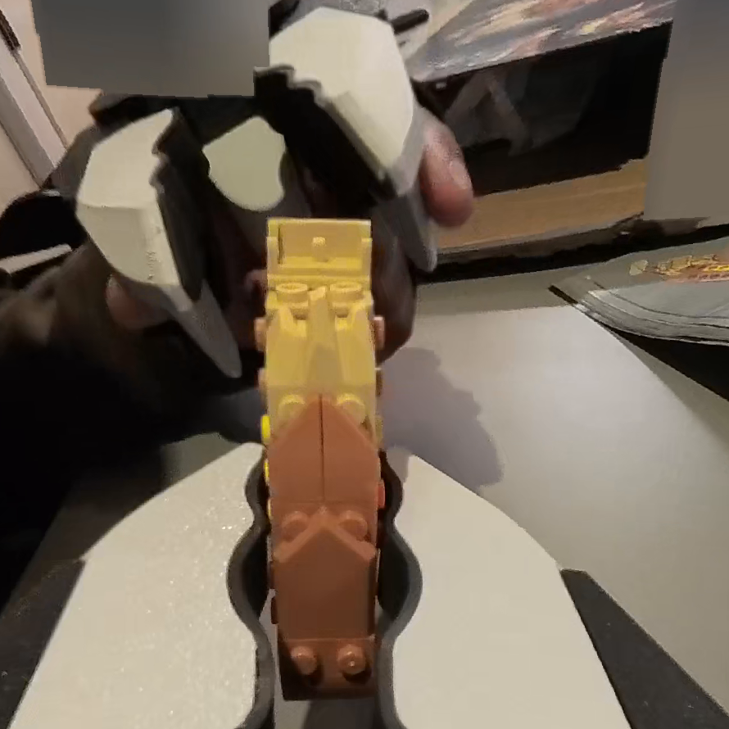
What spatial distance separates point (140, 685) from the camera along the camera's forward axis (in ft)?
0.22

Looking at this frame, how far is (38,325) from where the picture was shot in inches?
12.69

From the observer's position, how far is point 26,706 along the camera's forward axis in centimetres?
6.4

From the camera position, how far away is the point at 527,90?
1.653 ft

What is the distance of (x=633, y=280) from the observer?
0.33m

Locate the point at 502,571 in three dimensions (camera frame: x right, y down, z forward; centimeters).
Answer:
(2.0, 3.0, 9.2)

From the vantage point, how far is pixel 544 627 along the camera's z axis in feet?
0.27

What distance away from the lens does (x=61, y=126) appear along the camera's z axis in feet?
11.05

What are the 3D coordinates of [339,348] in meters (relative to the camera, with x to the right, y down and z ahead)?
(-0.004, -0.001, 0.097)

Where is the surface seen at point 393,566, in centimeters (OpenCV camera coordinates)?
(0.4, 3.2, 9.8)

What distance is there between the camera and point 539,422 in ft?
0.89

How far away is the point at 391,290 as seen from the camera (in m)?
0.23
